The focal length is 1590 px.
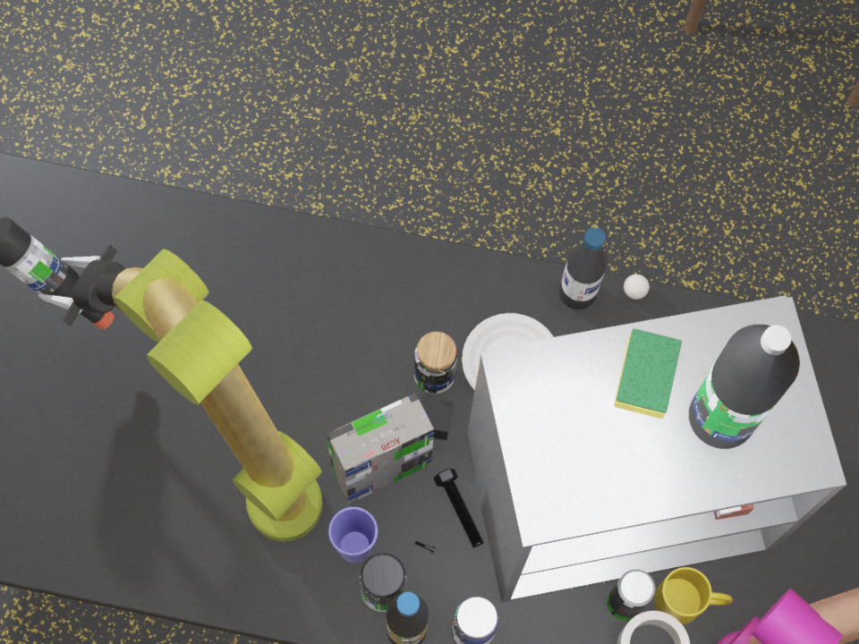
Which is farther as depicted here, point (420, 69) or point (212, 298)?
point (420, 69)

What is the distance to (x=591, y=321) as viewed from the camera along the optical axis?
253.9 centimetres

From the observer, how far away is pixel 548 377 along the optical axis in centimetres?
206.8

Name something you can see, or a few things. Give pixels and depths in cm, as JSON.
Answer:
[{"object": "sponge", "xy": [648, 373], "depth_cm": 203.9}, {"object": "mug", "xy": [686, 595], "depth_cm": 239.2}]

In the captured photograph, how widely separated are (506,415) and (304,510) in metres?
0.474

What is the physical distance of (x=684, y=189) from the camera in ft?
10.835

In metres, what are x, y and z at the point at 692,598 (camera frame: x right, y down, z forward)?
(0.394, 0.415, 2.391)

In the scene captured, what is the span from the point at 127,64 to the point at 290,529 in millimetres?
1375

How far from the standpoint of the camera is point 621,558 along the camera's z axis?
2.399 metres

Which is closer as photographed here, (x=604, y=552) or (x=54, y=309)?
(x=604, y=552)

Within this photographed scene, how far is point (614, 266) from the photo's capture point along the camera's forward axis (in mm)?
3241

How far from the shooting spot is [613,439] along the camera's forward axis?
2042mm

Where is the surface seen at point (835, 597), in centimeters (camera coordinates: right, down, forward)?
(52.9, 36.0, 207.8)

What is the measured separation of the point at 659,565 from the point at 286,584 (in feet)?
1.841

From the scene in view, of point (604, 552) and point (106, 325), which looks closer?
point (604, 552)

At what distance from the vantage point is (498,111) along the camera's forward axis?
335.3cm

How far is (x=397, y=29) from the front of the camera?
3.412 meters

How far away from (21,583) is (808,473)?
45.81 inches
